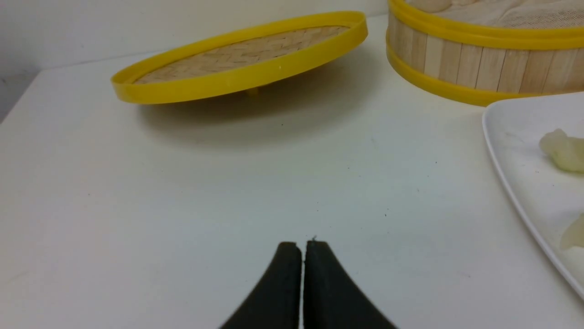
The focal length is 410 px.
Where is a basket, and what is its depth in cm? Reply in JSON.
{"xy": [479, 64], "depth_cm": 36.3}
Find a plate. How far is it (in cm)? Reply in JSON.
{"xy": [301, 38], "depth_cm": 48.4}
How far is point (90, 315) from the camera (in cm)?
26.8
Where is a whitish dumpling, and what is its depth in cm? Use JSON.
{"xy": [562, 146], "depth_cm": 29.1}
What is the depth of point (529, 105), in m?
0.343
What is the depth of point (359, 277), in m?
0.266
